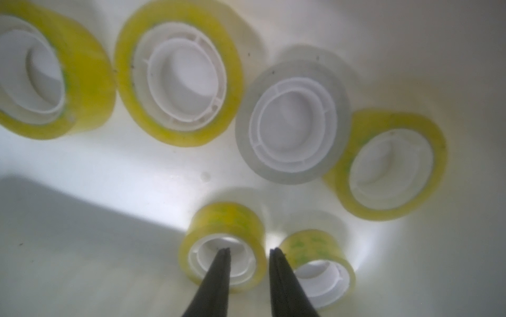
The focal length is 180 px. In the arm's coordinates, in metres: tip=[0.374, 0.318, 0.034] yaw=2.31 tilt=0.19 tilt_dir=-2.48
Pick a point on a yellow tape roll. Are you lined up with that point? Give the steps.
Yellow tape roll: at (225, 225)
Spot straight below the gripper: (250, 257)
Error right in the picture ≈ -0.012 m
Error up in the picture ≈ 0.019 m
Picture right, in the arm's axes = (cos(yaw), sin(yaw)) = (cos(2.31), sin(2.31)) = (-0.674, 0.739)
Picture up, in the arm's axes = (-sin(yaw), cos(yaw)) = (-0.739, -0.674)
Move = error right × picture right + error up × picture up = -0.012 × (-0.674, 0.739) + 0.019 × (-0.739, -0.674) = (-0.006, -0.022) m
New position = tip + move = (0.374, 0.318) + (-0.006, -0.022) = (0.368, 0.296) m
Distance to move = √((-0.006)² + (-0.022)²) = 0.023 m
Lined up (within 0.02 m)? 0.023 ≥ 0.02, so no
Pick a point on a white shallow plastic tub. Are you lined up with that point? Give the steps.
White shallow plastic tub: at (104, 193)
Spot straight below the gripper: (250, 257)
Error right in the picture ≈ -0.083 m
Error up in the picture ≈ 0.027 m
Picture right, in the arm's axes = (cos(yaw), sin(yaw)) = (cos(2.31), sin(2.31)) = (-0.674, 0.739)
Picture up, in the arm's axes = (-sin(yaw), cos(yaw)) = (-0.739, -0.674)
Move = error right × picture right + error up × picture up = -0.083 × (-0.674, 0.739) + 0.027 × (-0.739, -0.674) = (0.036, -0.080) m
New position = tip + move = (0.374, 0.318) + (0.036, -0.080) = (0.410, 0.238) m
Distance to move = √(0.036² + (-0.080)²) = 0.088 m
Lined up (within 0.02 m)? 0.088 ≥ 0.02, so no
